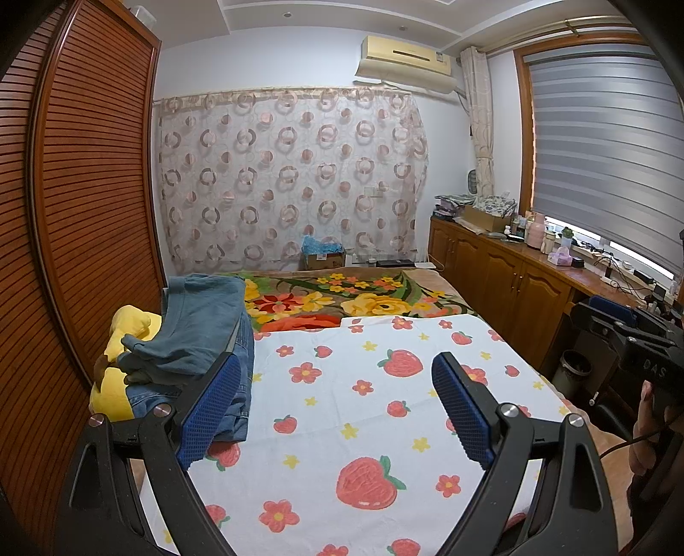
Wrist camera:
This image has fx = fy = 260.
Now determine: the spot at pixel (227, 243) or the spot at pixel (404, 435), which is farther from the camera?
The spot at pixel (227, 243).
Now determine: the spot at pixel (426, 295) or the spot at pixel (373, 144), which is farther from the camera?
The spot at pixel (373, 144).
Now determine: the spot at pixel (148, 170) or the spot at pixel (471, 302), which is farther from the camera?
The spot at pixel (471, 302).
Report the depth value at the spot at pixel (143, 211). Use centimeters. A rough figure will do.
90cm, roughly.
how far away is the spot at pixel (227, 243) from the spot at pixel (404, 435)
Use centimeters. A rough figure will do.
Roughly 204cm in a straight line.
How far apart are the spot at pixel (373, 144) and the spot at pixel (426, 295) in real space, point to point? Use centimeters. A rough figure will do.
That's roughly 133cm.
